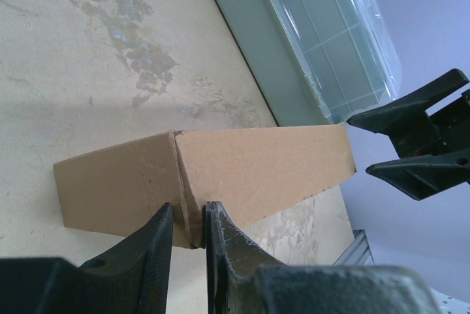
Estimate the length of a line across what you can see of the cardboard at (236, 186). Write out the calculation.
Actual span ≈ 26.6 cm
Endpoints: (58, 193), (339, 183)
Apparent span = sqrt((339 - 58)^2 + (193 - 183)^2) = 281 px
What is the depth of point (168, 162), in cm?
14.2
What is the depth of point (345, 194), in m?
0.80
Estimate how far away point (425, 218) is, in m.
0.68
